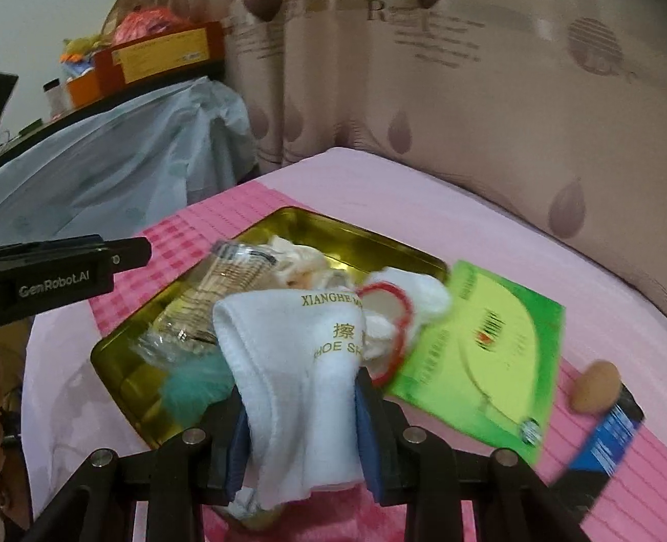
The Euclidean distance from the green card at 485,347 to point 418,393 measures 2.0 inches.
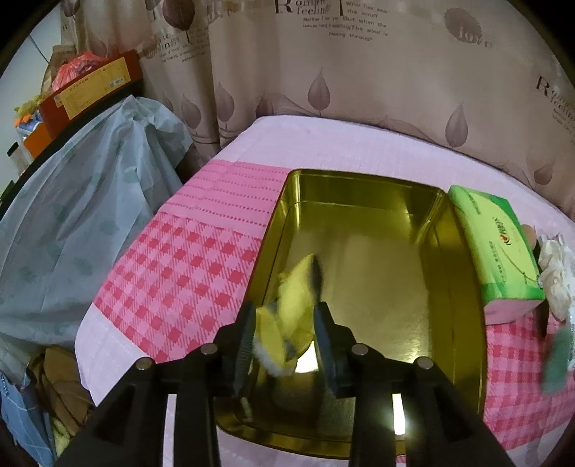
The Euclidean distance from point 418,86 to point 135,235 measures 31.8 inches.
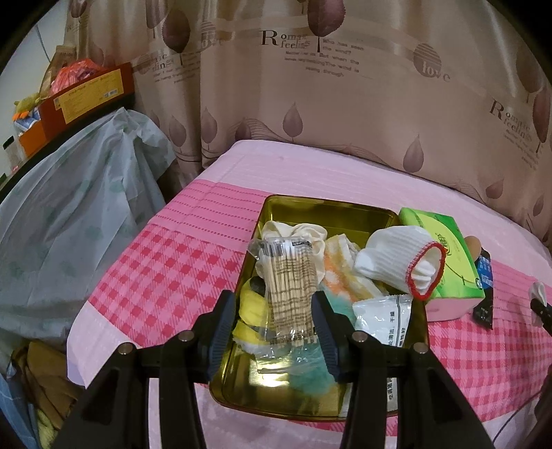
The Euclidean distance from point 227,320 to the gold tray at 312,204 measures 7.9 inches.
